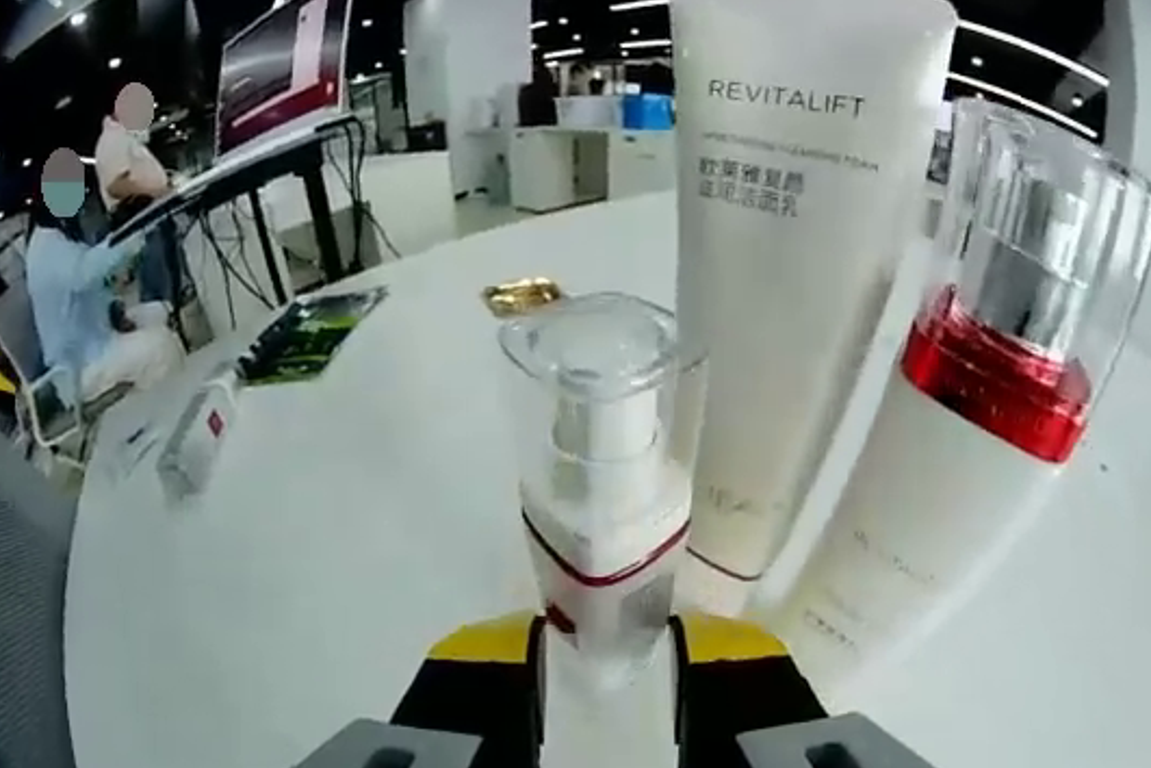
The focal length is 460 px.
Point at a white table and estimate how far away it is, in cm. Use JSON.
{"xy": [324, 578], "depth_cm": 16.3}
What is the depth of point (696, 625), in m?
0.096
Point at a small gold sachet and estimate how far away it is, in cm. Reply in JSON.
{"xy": [523, 296], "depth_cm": 37.7}
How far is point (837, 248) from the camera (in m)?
0.074
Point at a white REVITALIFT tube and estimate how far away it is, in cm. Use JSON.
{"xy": [796, 231], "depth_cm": 7.7}
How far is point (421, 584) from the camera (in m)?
0.166
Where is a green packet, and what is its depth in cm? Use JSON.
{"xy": [308, 333], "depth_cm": 34.0}
